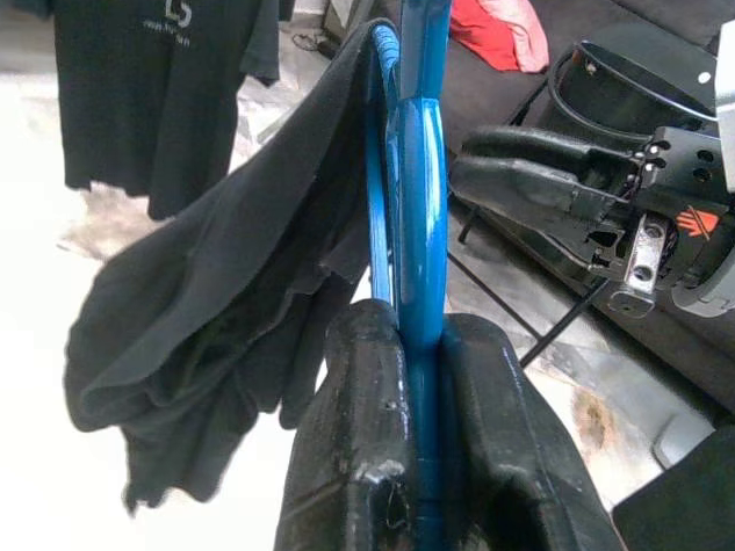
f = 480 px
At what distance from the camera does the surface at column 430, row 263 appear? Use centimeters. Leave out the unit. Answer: 7.8
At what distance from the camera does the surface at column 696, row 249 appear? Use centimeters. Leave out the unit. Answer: 17.7
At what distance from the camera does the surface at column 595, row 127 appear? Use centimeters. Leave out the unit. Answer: 78.6
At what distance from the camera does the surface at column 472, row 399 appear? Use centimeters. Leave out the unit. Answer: 6.4
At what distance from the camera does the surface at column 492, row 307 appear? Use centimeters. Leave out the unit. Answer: 129.8
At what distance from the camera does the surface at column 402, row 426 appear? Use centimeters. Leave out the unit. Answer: 6.0
